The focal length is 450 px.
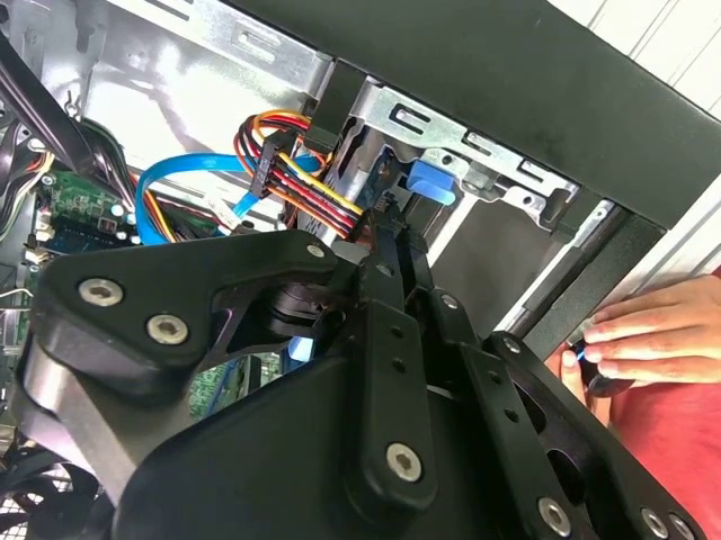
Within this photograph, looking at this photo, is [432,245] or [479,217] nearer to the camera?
[432,245]

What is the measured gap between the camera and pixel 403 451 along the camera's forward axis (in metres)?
0.064

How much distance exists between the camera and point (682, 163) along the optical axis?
0.143 meters

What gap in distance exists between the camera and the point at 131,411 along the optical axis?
0.066 metres

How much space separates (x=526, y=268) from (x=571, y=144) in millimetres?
65

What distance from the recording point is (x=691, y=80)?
12.11 inches

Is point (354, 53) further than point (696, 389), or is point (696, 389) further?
point (696, 389)

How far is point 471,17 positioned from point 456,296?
0.543 ft

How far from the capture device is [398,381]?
78mm

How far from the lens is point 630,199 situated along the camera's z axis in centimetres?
14.8

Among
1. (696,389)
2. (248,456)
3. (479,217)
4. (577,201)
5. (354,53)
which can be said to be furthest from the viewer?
(696,389)

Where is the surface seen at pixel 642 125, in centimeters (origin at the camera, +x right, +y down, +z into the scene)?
(8.6, -4.3, 13.4)

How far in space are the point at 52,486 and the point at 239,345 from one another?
0.343 meters

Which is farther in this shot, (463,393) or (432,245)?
(432,245)

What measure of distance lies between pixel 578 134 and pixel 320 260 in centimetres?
8.8

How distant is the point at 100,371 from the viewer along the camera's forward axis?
0.065 metres

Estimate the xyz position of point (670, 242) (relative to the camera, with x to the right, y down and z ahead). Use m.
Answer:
(0.274, -0.022, 0.387)

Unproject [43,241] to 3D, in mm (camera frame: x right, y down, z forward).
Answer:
(-198, -17, 278)

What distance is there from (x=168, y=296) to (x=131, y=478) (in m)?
0.030

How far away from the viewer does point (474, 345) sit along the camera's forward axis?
0.357ft

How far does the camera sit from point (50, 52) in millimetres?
202

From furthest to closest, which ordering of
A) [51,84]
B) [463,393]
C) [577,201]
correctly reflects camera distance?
[51,84]
[577,201]
[463,393]

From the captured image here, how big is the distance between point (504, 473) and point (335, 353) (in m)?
0.040
